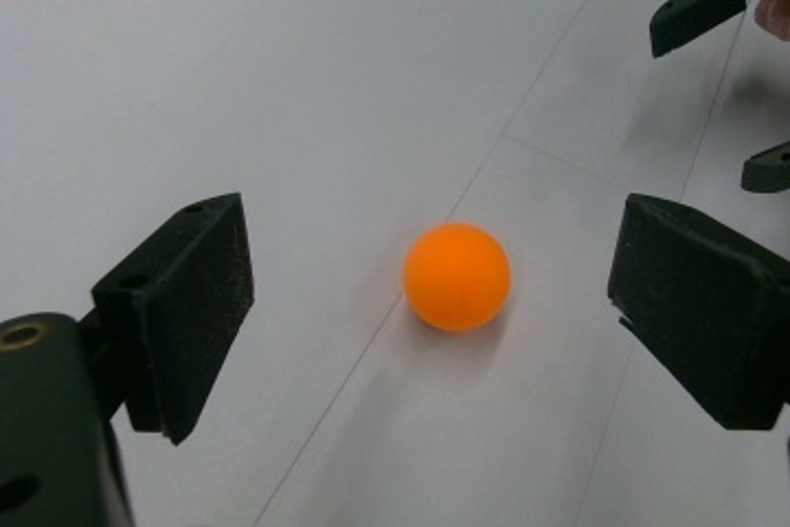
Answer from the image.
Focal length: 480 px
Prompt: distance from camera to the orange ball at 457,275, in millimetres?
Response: Depth: 161 millimetres.

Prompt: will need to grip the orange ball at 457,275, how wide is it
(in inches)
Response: About 1.5 inches.

